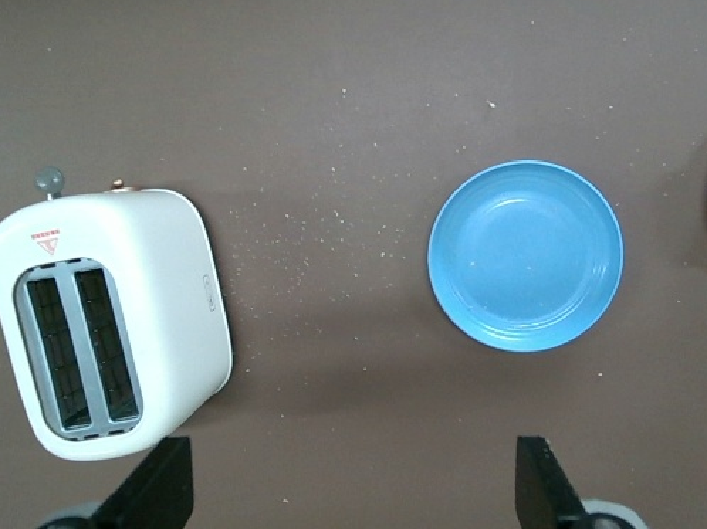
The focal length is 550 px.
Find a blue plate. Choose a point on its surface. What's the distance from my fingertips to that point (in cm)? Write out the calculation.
Where the fingertips would meet: at (356, 447), depth ≈ 16.4 cm
Blue plate: at (525, 237), depth ≈ 57.6 cm
Forward = object depth - fingertip depth = 57.6 - 16.4 = 41.2 cm
Right of the fingertips ≈ 15.2 cm
Down from the fingertips ≈ -6.5 cm
Total distance = √(forward² + right² + down²) = √(41.2² + 15.2² + (-6.5)²) = 44.4 cm
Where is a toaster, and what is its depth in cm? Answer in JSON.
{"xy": [107, 290], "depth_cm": 45.6}
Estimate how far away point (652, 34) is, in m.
0.558
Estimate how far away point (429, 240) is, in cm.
56.2
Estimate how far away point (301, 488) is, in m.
0.622
